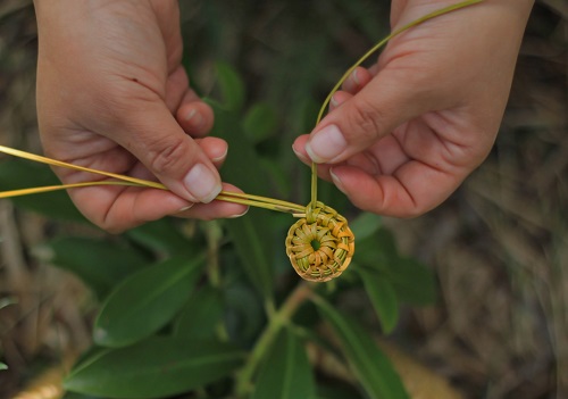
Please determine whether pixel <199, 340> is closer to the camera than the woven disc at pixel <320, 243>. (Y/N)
N

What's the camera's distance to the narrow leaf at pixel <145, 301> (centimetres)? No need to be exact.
Around 49 centimetres

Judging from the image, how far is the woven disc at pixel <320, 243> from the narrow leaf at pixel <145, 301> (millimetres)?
Around 129 millimetres

